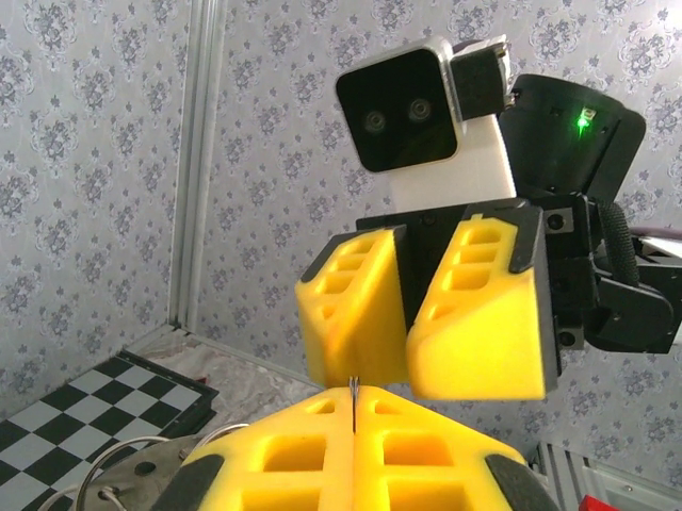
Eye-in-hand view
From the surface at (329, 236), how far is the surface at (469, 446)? It's about 0.688 m.
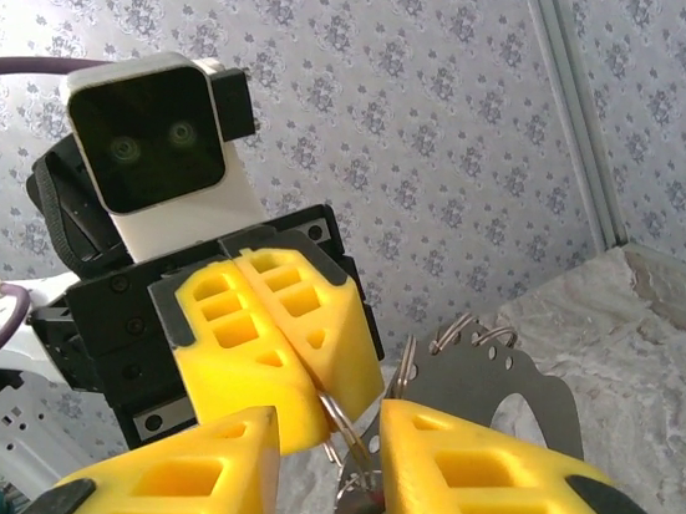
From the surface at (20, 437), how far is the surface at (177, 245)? It's about 0.377 m.
